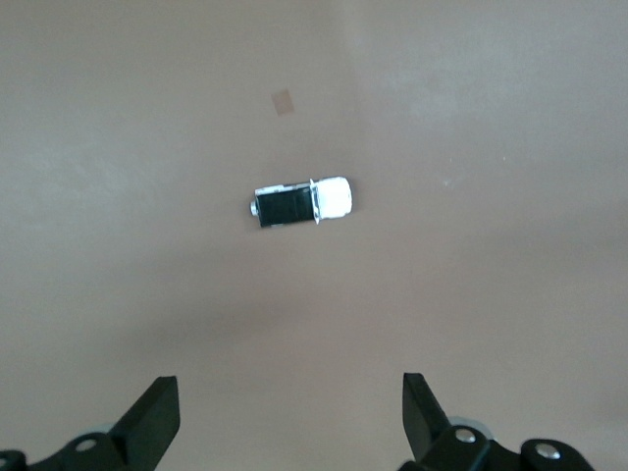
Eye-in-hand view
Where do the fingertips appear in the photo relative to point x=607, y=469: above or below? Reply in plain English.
In the photo, the fingertips are above point x=607, y=469.
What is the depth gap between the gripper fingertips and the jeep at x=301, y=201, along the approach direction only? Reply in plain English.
The remaining forward travel before the fingers are even with the jeep at x=301, y=201 is 333 millimeters.
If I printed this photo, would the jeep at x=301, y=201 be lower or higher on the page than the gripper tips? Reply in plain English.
In the photo, the jeep at x=301, y=201 appears higher than the gripper tips.
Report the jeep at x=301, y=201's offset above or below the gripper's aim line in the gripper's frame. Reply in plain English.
The up/down offset of the jeep at x=301, y=201 from the tool axis, in gripper coordinates, is 82 millimeters up.
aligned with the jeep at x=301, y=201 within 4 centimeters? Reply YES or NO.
NO
